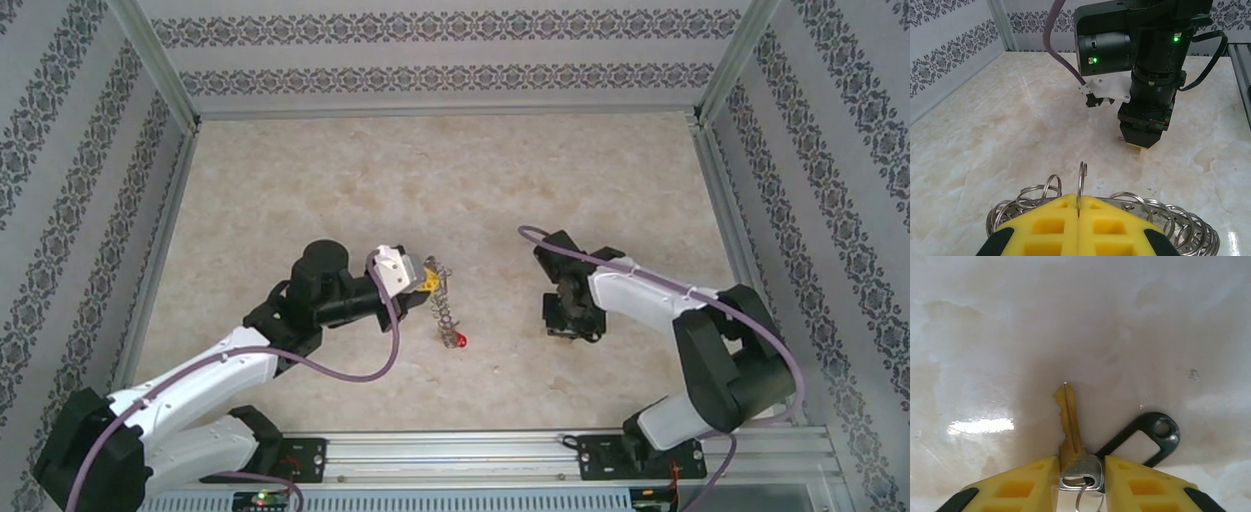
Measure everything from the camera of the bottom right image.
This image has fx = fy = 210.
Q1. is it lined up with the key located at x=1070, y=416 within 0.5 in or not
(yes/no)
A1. no

